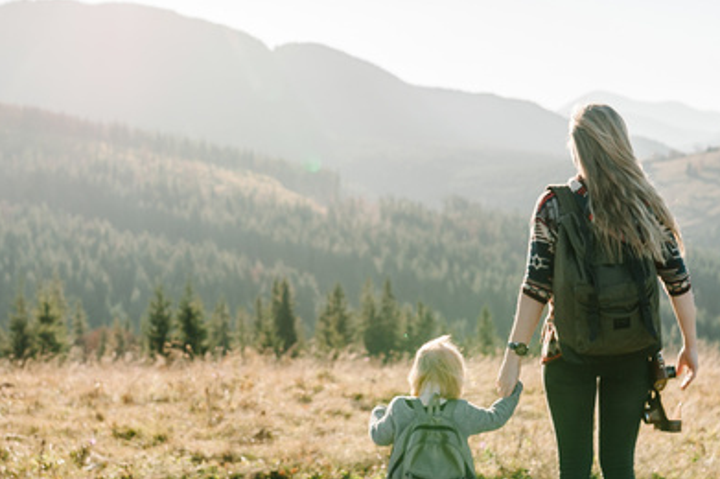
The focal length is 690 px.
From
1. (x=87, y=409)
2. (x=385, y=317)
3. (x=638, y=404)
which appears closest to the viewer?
(x=638, y=404)

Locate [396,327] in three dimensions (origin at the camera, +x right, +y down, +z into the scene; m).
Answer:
(2.65, 6.31, 48.42)

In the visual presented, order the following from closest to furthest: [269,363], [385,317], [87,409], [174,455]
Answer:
1. [174,455]
2. [87,409]
3. [269,363]
4. [385,317]

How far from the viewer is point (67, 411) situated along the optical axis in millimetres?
8428

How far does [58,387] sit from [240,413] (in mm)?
2813

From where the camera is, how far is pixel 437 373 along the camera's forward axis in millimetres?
3782

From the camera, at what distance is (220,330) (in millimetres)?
54695

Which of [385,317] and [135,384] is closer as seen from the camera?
[135,384]

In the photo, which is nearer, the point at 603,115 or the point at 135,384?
the point at 603,115

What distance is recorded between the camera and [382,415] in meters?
4.02

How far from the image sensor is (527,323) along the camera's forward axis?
377 centimetres

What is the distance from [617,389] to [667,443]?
3894mm

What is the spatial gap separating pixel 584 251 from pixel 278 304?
4492cm

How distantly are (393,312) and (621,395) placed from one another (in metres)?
45.7

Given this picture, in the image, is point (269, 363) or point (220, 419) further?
point (269, 363)

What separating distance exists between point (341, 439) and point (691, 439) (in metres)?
3.70

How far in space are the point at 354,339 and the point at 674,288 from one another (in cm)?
4597

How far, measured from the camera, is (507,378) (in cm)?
379

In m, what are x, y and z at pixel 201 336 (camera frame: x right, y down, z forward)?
(-7.95, 4.96, 34.79)

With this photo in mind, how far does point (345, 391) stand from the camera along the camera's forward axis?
941 centimetres

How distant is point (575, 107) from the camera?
3.73m

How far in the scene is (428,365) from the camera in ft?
12.5

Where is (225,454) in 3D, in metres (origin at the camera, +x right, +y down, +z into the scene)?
(-1.42, 2.30, 7.26)
